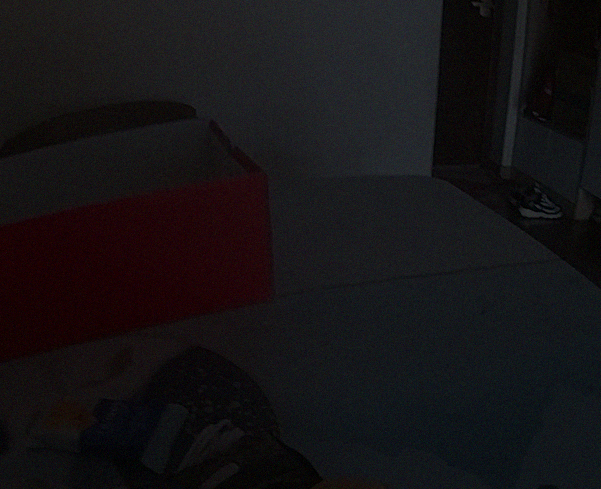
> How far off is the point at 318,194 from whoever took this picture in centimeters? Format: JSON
{"estimate_cm": 67.9}
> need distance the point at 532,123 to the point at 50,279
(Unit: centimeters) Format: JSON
{"estimate_cm": 295.5}
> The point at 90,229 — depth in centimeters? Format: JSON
{"estimate_cm": 37.2}
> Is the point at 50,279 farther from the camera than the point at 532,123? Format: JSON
{"estimate": false}
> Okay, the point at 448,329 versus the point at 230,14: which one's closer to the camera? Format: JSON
{"estimate": "point at 448,329"}
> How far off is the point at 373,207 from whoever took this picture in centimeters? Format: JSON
{"estimate_cm": 63.9}
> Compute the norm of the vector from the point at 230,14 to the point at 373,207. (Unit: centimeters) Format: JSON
{"estimate_cm": 80.2}
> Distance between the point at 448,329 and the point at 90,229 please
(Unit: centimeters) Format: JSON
{"estimate_cm": 27.0}
